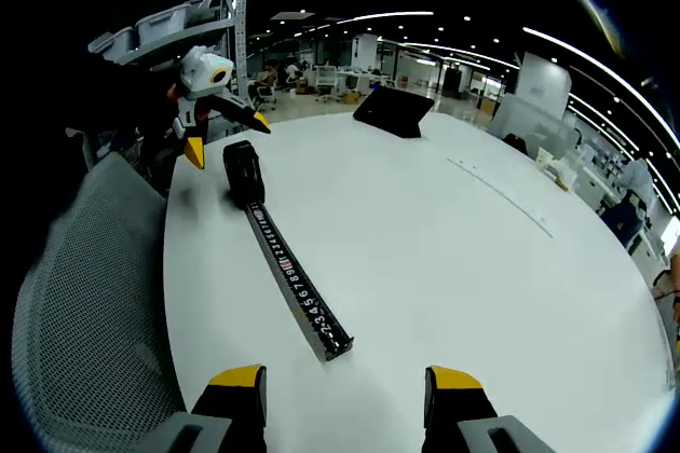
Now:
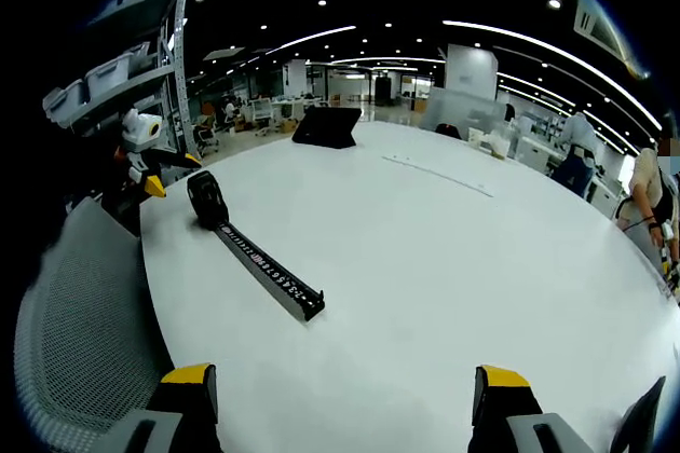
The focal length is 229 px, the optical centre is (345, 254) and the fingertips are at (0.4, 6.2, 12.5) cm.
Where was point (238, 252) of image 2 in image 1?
[266, 248]
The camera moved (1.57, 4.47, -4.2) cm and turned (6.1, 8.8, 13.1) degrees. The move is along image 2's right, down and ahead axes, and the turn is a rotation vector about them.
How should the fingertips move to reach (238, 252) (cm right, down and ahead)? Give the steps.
Same point in image 1: (266, 248)
Lens distortion: small
Without the rotation = (266, 248) rotated by (-6.1, -8.8, -13.1) degrees = (227, 296)
Parallax in y = 296 - 252 = 44 px
Pixels from centre = 296 - 254 = 42 px
Depth = (focal length * move down - pixels from centre * move ahead) / parallax = (229 * 4.47 - 42 * (-4.2)) / 44 = (1023.63 - (-176.4)) / 44 = 1200.03 / 44 = 27.3 cm
Right of the camera ~ -13.8 cm
Down from the camera ~ -0.2 cm
From the fingertips = (right, down, depth) - fingertips = (-13.8, -0.2, 27.3) - (0.4, 6.2, 12.5) = (-14.2, -6.4, 14.8) cm
If I closed now, would that point be between the fingertips? no
